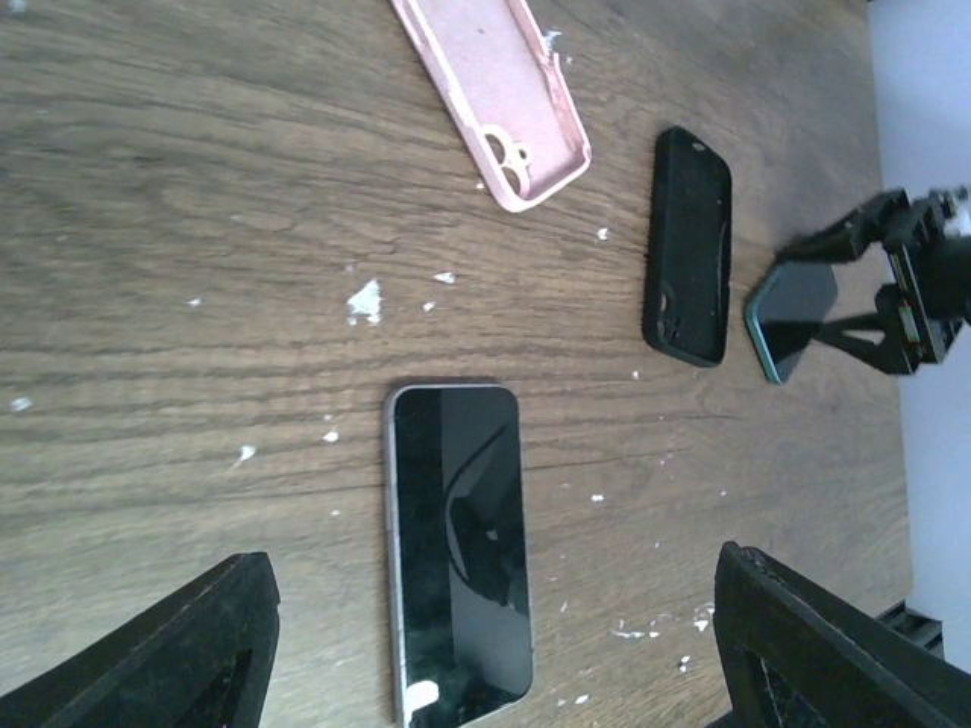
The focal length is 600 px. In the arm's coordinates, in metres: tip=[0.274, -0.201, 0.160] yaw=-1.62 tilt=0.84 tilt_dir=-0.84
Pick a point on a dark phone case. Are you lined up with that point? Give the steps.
Dark phone case: pixel (689, 246)
Going straight down, the gripper lands at: (234, 506)
Error right in the image ≈ 0.277 m
Error up in the image ≈ 0.149 m
Image right, in the arm's axes = (cos(yaw), sin(yaw)) = (cos(-1.62), sin(-1.62)) = (-0.049, -0.999)
Image up, in the arm's axes = (-sin(yaw), cos(yaw)) = (0.999, -0.049)
Move = error right · image right + error up · image up = 0.277 · (-0.049, -0.999) + 0.149 · (0.999, -0.049) = (0.135, -0.284) m
Goal = tip + move = (0.274, -0.201) + (0.135, -0.284) = (0.409, -0.485) m
Distance to move = √(0.135² + (-0.284)²) = 0.314 m
Lined up (within 0.02 m)? 0.314 ≥ 0.02, so no
